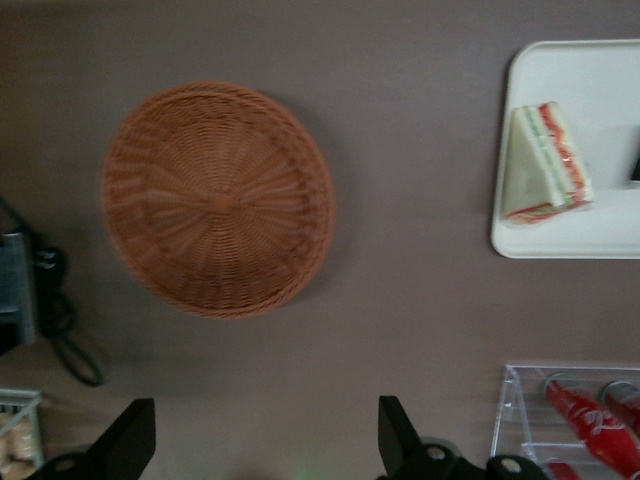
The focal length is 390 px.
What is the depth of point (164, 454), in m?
0.651
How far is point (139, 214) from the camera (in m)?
0.518
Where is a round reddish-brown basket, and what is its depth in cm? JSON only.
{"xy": [218, 200], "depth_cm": 52.1}
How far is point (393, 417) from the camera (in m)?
0.127
